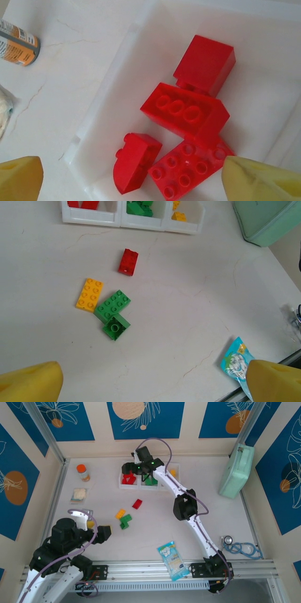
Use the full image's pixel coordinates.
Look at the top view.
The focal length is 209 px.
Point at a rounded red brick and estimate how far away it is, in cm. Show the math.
Position in the image: (135, 160)
Opposite edges: (117, 189), (147, 134)
Size in the image = √((147 - 117)² + (189 - 134)²) = 63 px
True size ≈ 5.3 cm
Depth = focal length × true size / size in the image = 209 × 5.3 / 63 = 17.6 cm
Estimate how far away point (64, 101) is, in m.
0.27
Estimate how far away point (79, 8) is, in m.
0.30
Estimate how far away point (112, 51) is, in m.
0.25
